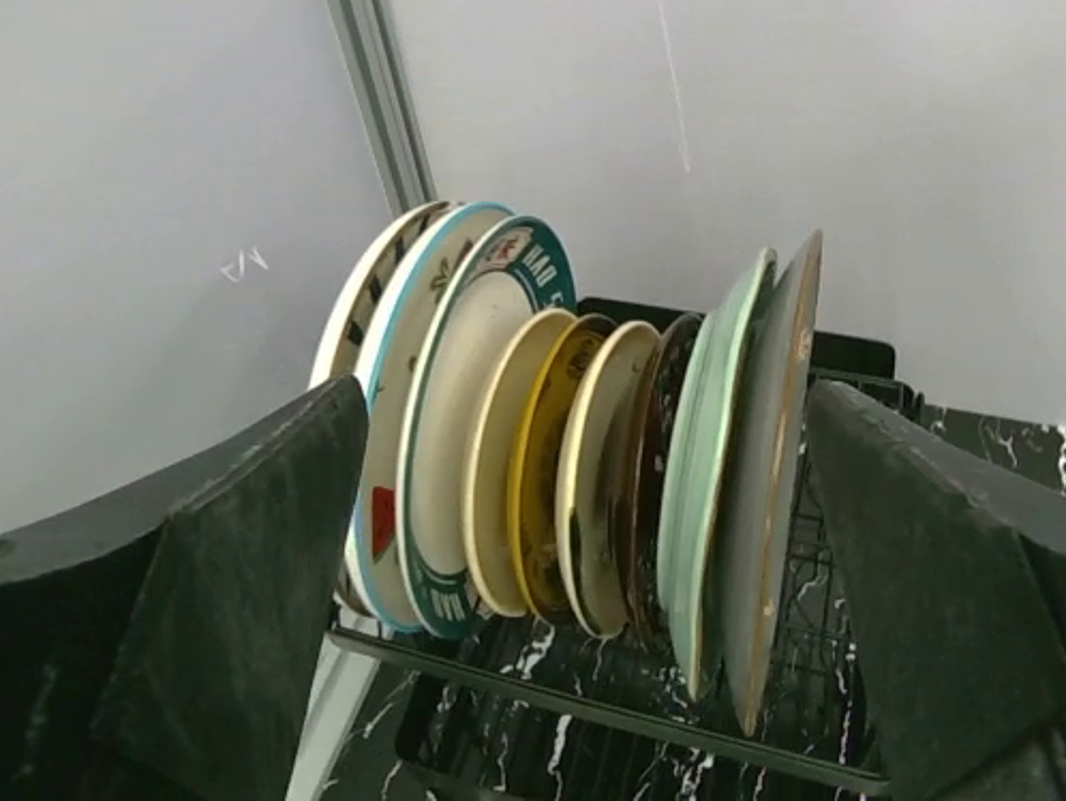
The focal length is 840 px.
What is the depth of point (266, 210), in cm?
54.2
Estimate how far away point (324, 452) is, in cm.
12.5
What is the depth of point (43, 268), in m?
0.391
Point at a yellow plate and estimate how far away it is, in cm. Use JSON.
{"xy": [570, 356], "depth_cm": 38.2}
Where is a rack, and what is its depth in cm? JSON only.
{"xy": [542, 742], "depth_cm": 57.5}
